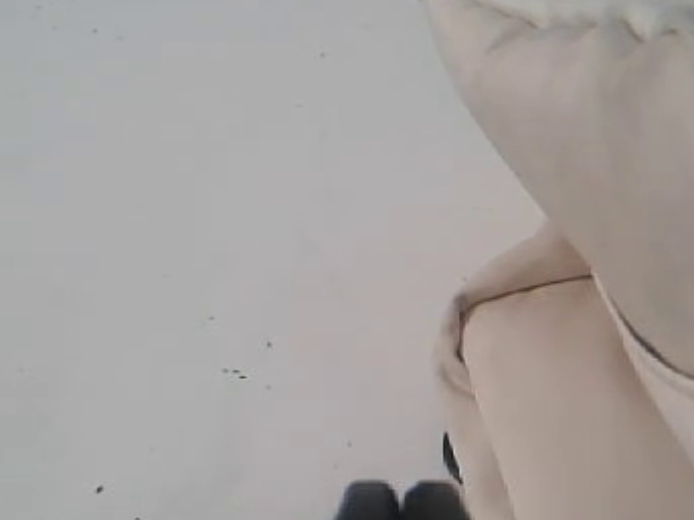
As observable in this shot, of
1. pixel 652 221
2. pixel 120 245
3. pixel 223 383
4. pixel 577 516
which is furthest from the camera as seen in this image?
pixel 120 245

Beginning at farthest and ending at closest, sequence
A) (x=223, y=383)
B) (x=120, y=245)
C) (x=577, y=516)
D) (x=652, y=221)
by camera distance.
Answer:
(x=120, y=245)
(x=223, y=383)
(x=577, y=516)
(x=652, y=221)

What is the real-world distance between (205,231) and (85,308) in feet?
0.183

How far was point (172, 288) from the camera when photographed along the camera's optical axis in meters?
0.362

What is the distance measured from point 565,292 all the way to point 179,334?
0.132 metres

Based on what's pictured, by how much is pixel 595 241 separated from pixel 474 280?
6.72 inches

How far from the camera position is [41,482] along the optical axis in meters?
0.298

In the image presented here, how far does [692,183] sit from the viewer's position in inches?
4.82

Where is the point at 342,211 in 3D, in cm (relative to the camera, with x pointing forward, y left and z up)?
(38.9, 0.2, 1.9)

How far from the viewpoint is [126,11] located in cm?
54.4

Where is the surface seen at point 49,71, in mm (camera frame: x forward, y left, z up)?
(498, 145, 92)

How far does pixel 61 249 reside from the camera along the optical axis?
38.6 centimetres

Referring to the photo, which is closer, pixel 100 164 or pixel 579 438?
pixel 579 438

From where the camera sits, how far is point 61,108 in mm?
469

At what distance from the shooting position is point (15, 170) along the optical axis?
43.1cm

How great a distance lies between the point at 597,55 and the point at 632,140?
0.053 ft

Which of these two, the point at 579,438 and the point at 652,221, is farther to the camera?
the point at 579,438

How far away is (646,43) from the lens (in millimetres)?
133

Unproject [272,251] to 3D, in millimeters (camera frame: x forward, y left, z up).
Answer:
(374, 28, 3)

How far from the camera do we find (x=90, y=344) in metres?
0.342

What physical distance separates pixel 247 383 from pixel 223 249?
7.3 cm

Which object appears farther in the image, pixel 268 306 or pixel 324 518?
pixel 268 306

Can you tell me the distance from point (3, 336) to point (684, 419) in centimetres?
26.8
